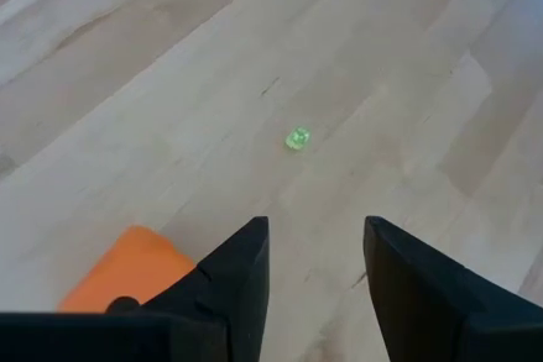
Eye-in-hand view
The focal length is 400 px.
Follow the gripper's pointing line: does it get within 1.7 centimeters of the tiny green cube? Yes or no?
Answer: no
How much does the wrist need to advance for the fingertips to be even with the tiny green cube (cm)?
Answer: Approx. 21.8 centimeters.
